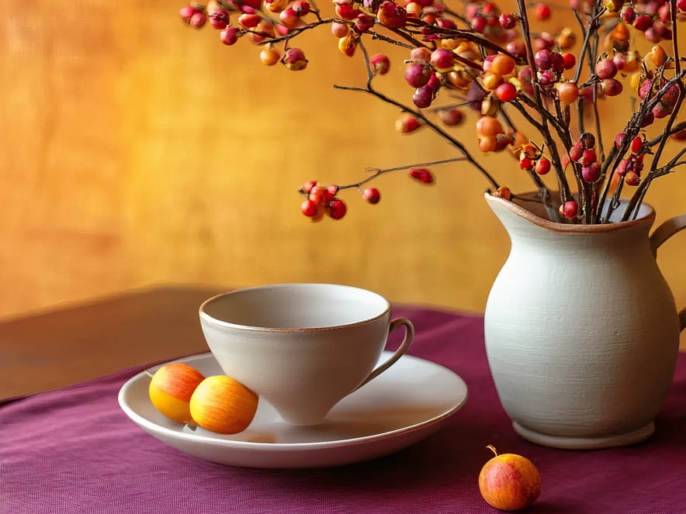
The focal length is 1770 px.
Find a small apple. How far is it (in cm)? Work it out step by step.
Location: (223, 405)
Edge pixels: (190, 400), (255, 409)
Apparent size = √((255 - 190)² + (409 - 400)²) = 66 px
Actual size ≈ 3.2 cm
Depth = focal length × actual size / apparent size = 1770 × 3.2 / 66 = 85.8 cm
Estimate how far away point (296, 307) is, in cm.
94.5
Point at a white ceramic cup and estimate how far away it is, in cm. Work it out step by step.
Location: (302, 343)
Edge pixels: (206, 339), (408, 346)
Apparent size = √((408 - 206)² + (346 - 339)²) = 202 px
Actual size ≈ 9.9 cm
Depth = focal length × actual size / apparent size = 1770 × 9.9 / 202 = 86.7 cm
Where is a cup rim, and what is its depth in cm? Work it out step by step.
Location: (290, 329)
Edge pixels: (199, 313), (389, 306)
Apparent size = √((389 - 199)² + (313 - 306)²) = 190 px
Actual size ≈ 9.5 cm
Depth = focal length × actual size / apparent size = 1770 × 9.5 / 190 = 88.5 cm
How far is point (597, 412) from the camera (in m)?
0.892
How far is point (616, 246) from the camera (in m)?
0.887
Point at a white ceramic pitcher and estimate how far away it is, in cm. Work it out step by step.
Location: (587, 325)
Edge pixels: (564, 446), (622, 206)
Apparent size = √((622 - 564)² + (446 - 206)²) = 247 px
Actual size ≈ 12.4 cm
Depth = focal length × actual size / apparent size = 1770 × 12.4 / 247 = 88.9 cm
